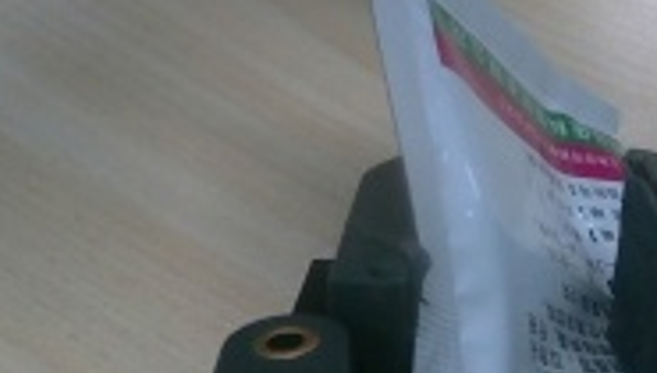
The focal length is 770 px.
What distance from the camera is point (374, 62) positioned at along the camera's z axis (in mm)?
153

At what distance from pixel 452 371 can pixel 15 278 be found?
0.273 ft

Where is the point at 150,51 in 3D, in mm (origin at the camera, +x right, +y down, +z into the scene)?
(-34, -27, 158)

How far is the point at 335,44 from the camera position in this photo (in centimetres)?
15.6

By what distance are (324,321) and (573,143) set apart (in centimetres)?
6.0

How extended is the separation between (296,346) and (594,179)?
0.197 ft

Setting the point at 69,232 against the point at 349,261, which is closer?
the point at 349,261

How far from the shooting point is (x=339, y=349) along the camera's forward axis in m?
0.07

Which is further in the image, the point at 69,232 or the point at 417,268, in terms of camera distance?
the point at 69,232

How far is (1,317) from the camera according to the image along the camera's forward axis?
0.429ft

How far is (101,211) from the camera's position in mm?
139

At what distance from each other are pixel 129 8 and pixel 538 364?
11.6 centimetres

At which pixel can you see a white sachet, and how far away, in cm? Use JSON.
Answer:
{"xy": [506, 325], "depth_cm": 8.2}

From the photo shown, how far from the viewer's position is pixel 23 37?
162 mm

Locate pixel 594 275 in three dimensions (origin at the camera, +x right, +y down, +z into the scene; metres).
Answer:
(0.035, 0.012, 0.096)

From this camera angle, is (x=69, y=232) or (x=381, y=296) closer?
(x=381, y=296)

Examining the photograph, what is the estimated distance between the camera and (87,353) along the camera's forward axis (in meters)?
0.13

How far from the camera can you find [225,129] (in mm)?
147
